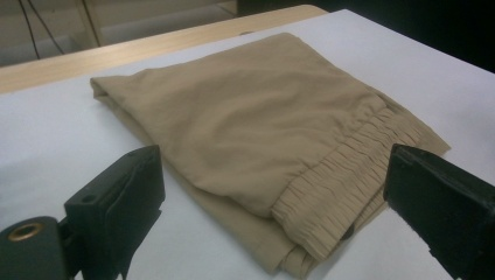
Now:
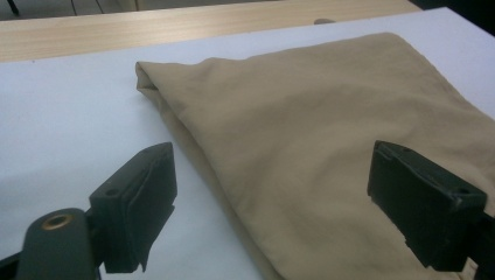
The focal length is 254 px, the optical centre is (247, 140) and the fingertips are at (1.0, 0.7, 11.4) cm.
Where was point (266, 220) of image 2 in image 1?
[186, 158]
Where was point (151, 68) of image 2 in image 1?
[100, 80]
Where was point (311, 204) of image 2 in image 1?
[214, 144]
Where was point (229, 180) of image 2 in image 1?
[157, 136]
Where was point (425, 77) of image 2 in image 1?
[310, 58]
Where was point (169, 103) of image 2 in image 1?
[117, 101]
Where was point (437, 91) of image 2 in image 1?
[319, 66]
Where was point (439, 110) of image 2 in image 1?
[315, 77]
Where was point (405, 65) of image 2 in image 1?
[296, 53]
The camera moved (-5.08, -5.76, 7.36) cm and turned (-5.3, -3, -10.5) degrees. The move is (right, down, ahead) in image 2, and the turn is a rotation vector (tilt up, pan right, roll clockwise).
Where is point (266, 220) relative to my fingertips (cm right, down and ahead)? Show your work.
In image 1: (186, 158)
Lens distortion: small
With the camera's turn undone = (186, 158) rotated by (5.3, 3, 10.5) degrees = (200, 124)
Parallax in y = 124 - 220 = -96 px
Pixels from centre = 124 - 140 = -16 px
Depth = (focal length * move down - pixels from centre * move ahead) / parallax = (254 * (-5.76) - (-16) * 7.36) / (-96) = (-1463.04 - (-117.76)) / (-96) = -1345.28 / (-96) = 14.0 cm
Right of the camera = (x - centre x) * depth / focal length = (266 - 247) * 14.0 / 254 = 1.0 cm
Down from the camera = (y - centre y) * depth / focal length = (220 - 140) * 14.0 / 254 = 4.4 cm
Offset = (right, down, depth) - fingertips = (1.0, 4.4, 14.0) - (1.0, 0.7, 11.4) = (0.0, 3.7, 2.6) cm
Between the fingers? no
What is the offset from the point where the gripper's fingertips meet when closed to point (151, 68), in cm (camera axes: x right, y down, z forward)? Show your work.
In image 1: (100, 80)
Lens distortion: small
With the camera's turn undone = (100, 80) rotated by (5.3, 3, 10.5) degrees = (128, 32)
Parallax in y = 32 - 68 = -36 px
Pixels from centre = 32 - 140 = -108 px
Depth = (focal length * move down - pixels from centre * move ahead) / parallax = (254 * (-5.76) - (-108) * 7.36) / (-36) = (-1463.04 - (-794.88)) / (-36) = -668.16 / (-36) = 18.6 cm
Right of the camera = (x - centre x) * depth / focal length = (151 - 247) * 18.6 / 254 = -7.0 cm
Down from the camera = (y - centre y) * depth / focal length = (68 - 140) * 18.6 / 254 = -5.3 cm
Offset = (right, down, depth) - fingertips = (-7.0, -5.3, 18.6) - (1.0, 0.7, 11.4) = (-8.0, -6.0, 7.2) cm
Between the fingers? no
